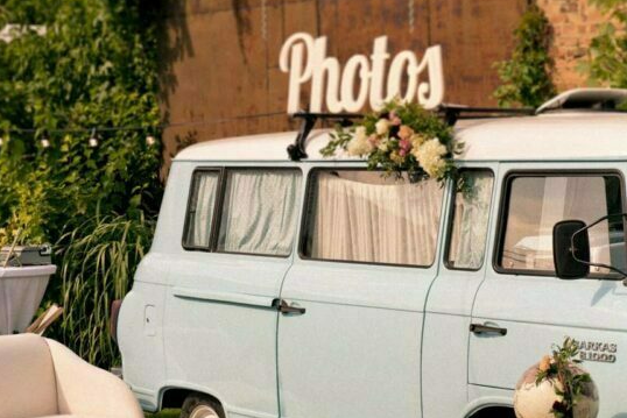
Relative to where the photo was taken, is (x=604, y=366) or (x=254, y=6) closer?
(x=604, y=366)

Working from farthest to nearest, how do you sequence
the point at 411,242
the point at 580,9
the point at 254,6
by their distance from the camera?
the point at 254,6 > the point at 580,9 > the point at 411,242

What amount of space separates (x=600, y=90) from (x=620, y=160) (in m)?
1.74

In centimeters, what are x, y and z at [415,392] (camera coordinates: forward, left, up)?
(811, -53, -96)

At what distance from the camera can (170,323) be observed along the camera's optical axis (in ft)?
32.5

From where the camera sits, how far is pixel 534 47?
13.8 m

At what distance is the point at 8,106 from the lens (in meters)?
20.6

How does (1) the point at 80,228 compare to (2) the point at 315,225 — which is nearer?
(2) the point at 315,225

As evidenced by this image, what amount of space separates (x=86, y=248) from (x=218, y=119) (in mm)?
3504

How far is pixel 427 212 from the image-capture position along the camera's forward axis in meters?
8.42

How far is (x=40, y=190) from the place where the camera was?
14.7 metres

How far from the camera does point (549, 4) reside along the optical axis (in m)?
13.9

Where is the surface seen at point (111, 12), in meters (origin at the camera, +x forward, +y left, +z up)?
(18.46, 2.34, 2.29)

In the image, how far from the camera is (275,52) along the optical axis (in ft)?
55.1

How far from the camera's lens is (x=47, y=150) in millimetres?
16102

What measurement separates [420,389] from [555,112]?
6.14 feet

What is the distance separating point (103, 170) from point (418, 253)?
304 inches

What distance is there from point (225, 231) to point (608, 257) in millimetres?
3130

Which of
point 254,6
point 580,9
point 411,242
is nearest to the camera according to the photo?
point 411,242

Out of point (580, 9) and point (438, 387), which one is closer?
point (438, 387)

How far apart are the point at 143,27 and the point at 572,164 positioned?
37.7ft

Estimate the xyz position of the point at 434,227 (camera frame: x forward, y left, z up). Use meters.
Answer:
(8.35, -0.65, -0.10)

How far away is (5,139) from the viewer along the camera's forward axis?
16098 millimetres
